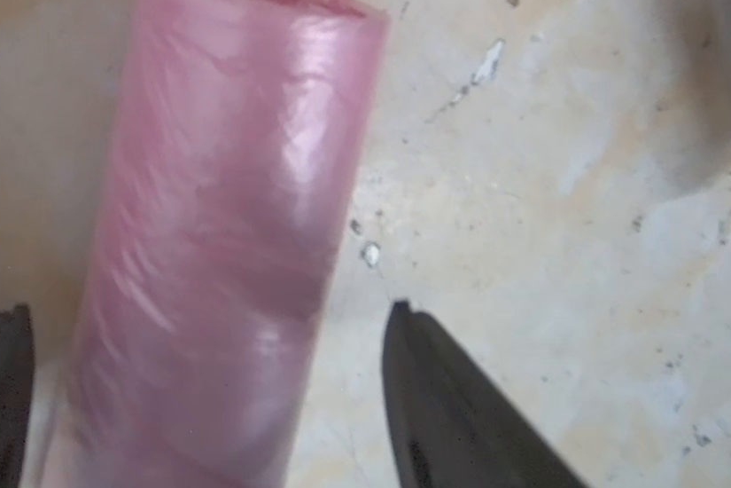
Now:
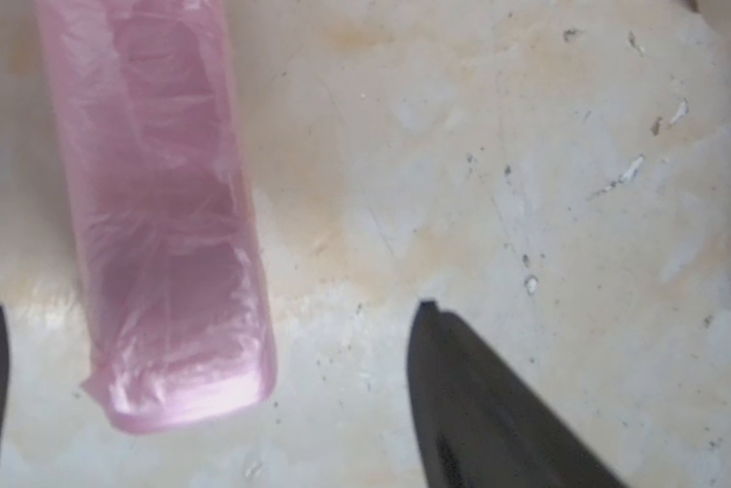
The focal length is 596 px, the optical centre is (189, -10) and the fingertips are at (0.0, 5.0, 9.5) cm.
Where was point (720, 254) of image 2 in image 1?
[641, 134]
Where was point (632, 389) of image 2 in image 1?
[546, 336]
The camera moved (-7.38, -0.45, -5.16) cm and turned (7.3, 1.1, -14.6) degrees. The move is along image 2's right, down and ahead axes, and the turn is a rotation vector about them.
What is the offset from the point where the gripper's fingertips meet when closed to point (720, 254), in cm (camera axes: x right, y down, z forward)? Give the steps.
Same point in image 1: (641, 134)
Lens distortion: small
Corrected for the turn = (641, 134) rotated by (-7.3, -1.1, 14.6) degrees = (584, 328)
Disparity in x = 584 - 720 = -136 px
Pixels from centre = 584 - 189 = 395 px
Depth = (focal length * move right - pixels from centre * move ahead) / disparity = (596 * (-7.38) - 395 * (-5.16)) / (-136) = (-4398.48 - (-2038.2)) / (-136) = -2360.28 / (-136) = 17.4 cm
Right of the camera: about 15.5 cm
Down from the camera: about 7.1 cm
Offset = (right, down, depth) - fingertips = (15.5, 7.1, 17.4) - (0.0, 5.0, 9.5) = (15.5, 2.1, 7.9) cm
Between the fingers? no
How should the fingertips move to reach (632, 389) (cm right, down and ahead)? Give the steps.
Same point in image 1: (546, 336)
Lens distortion: small
Corrected for the turn = (546, 336) rotated by (-7.3, -1.1, 14.6) degrees = (448, 529)
Disparity in x = 448 - 632 = -184 px
Pixels from centre = 448 - 189 = 259 px
Depth = (focal length * move right - pixels from centre * move ahead) / disparity = (596 * (-7.38) - 259 * (-5.16)) / (-184) = (-4398.48 - (-1336.44)) / (-184) = -3062.04 / (-184) = 16.6 cm
Right of the camera: about 12.3 cm
Down from the camera: about 10.3 cm
Offset = (right, down, depth) - fingertips = (12.3, 10.3, 16.6) - (0.0, 5.0, 9.5) = (12.3, 5.3, 7.1) cm
Between the fingers? no
